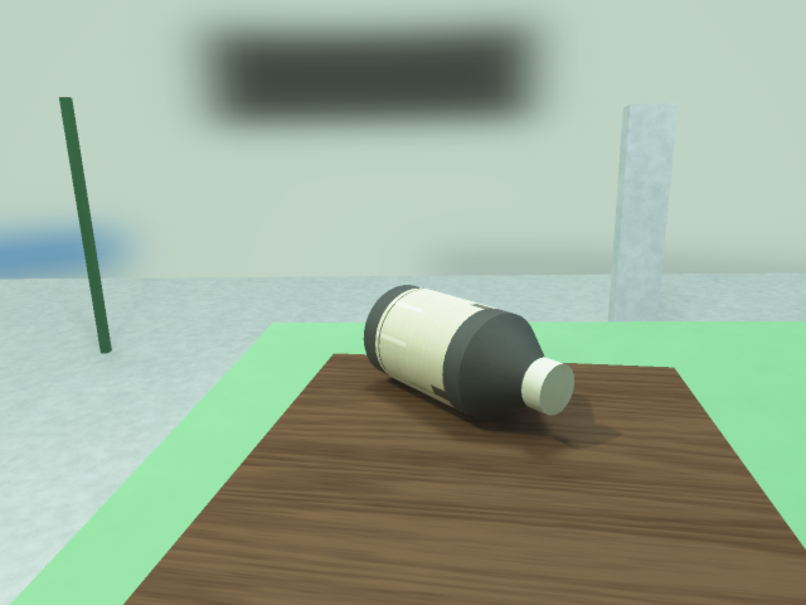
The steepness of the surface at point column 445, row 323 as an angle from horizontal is 39 degrees.
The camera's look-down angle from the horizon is 15 degrees.
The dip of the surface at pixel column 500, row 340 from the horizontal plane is 45 degrees.
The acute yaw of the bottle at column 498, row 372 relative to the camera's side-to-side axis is 53 degrees.
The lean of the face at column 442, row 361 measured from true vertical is 14 degrees.
